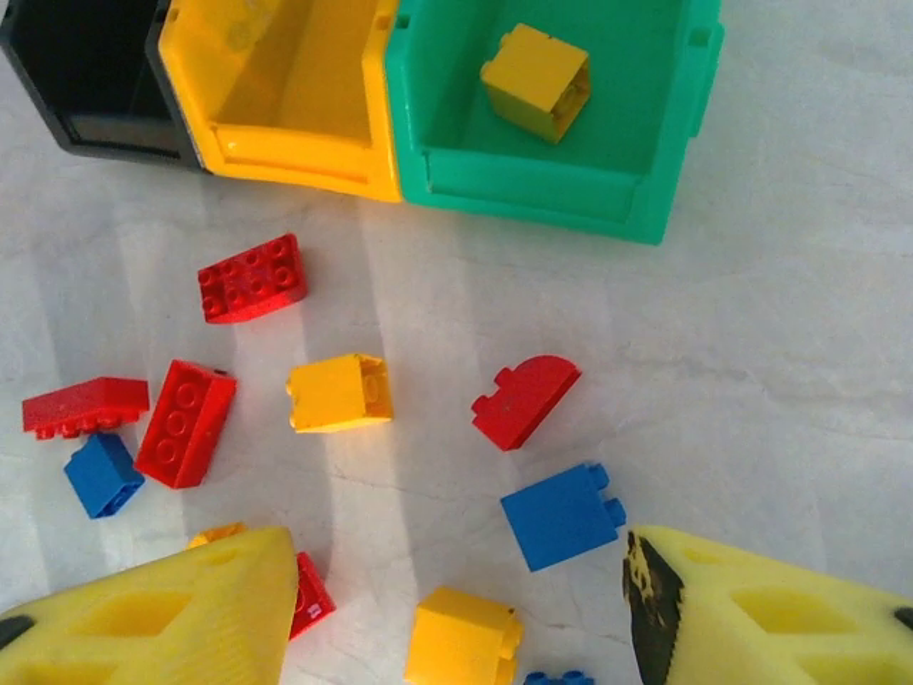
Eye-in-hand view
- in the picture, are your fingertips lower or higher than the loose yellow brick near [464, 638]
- higher
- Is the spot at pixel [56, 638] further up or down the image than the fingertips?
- down
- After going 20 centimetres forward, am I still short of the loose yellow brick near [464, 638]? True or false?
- false
